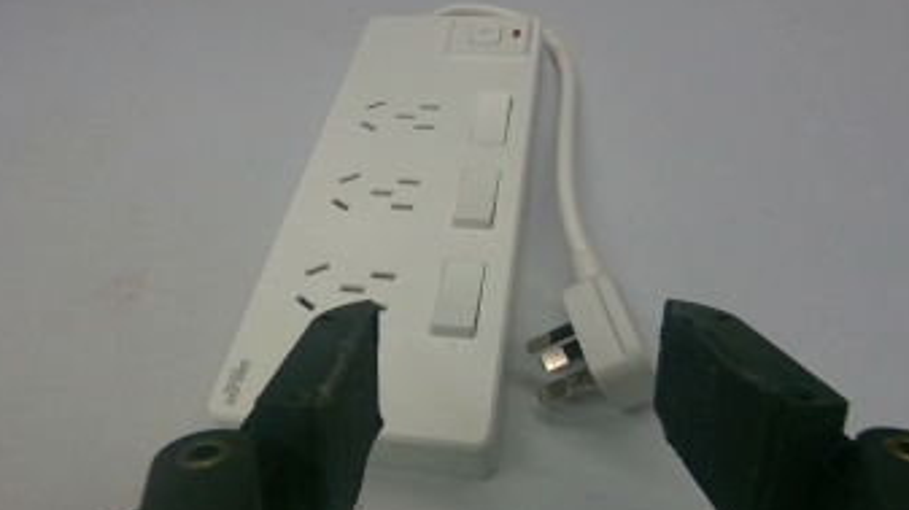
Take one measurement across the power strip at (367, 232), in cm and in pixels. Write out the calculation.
Actual span ≈ 8.4 cm
Endpoints: (285, 224), (515, 249)
Apparent span = sqrt((515 - 285)^2 + (249 - 224)^2) = 231 px
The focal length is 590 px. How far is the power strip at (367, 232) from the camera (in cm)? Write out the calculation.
Depth = focal length * actual span / apparent span = 590 * 8.4 / 231 = 21.5 cm
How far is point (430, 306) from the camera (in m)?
0.19
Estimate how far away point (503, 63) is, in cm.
25.8
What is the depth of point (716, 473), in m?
0.08
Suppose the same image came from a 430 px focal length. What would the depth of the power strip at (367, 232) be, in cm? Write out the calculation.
Depth = focal length * actual span / apparent span = 430 * 8.4 / 231 = 15.6 cm
